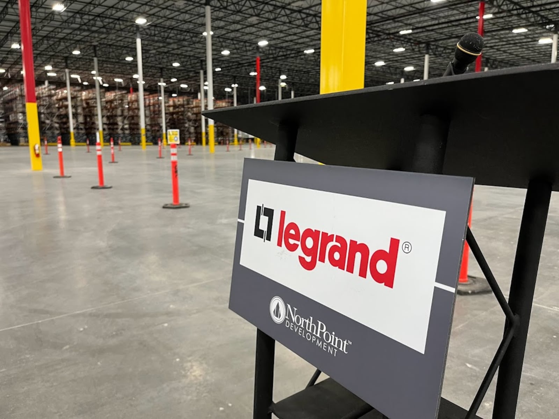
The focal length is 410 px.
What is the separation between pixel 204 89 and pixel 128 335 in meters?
41.9

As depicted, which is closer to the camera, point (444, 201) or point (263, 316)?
point (444, 201)

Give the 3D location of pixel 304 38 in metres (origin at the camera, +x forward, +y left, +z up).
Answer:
(29.03, -1.75, 11.99)

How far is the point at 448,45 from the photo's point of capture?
3055 cm

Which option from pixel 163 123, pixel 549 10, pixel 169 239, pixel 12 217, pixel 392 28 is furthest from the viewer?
pixel 163 123

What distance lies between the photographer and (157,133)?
1506 inches

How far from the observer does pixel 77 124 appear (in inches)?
1371

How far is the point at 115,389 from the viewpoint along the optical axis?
2.12 m

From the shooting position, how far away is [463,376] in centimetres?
228

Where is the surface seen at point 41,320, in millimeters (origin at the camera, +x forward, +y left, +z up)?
(2914, 1676, -780)

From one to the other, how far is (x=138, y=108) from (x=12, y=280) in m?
34.5

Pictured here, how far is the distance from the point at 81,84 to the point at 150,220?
40.8m

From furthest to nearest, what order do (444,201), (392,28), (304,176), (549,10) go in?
(392,28), (549,10), (304,176), (444,201)

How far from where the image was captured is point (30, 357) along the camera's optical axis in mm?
2428

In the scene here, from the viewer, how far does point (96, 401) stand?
2.03 meters

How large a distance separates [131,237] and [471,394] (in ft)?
13.7

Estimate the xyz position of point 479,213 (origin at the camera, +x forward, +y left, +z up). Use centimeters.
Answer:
(684, -331, -7)

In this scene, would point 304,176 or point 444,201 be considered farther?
point 304,176

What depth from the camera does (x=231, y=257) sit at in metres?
4.38

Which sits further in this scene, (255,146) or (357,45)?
(255,146)

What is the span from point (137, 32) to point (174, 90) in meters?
28.5

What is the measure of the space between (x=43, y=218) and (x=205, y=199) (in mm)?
2725

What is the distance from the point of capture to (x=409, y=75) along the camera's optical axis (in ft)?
147
